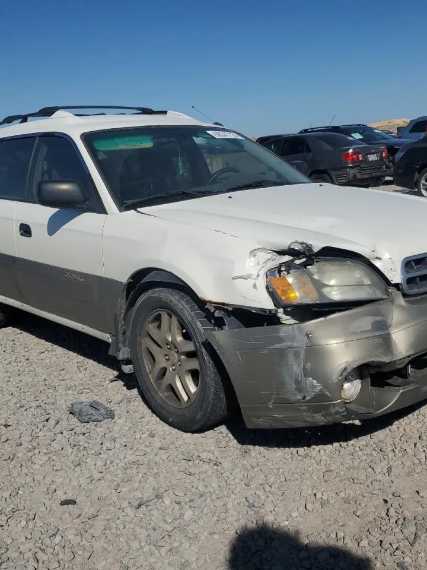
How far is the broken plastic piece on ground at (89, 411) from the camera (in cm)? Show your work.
Edges: (70, 413), (113, 410)
True size ≈ 26.6 cm
Size in the image = √((113 − 70)² + (413 − 410)²) = 43 px
Focal length ≈ 640 px
Distance from the camera = focal length × true size / size in the image = 640 × 26.6 / 43 = 395.9 cm
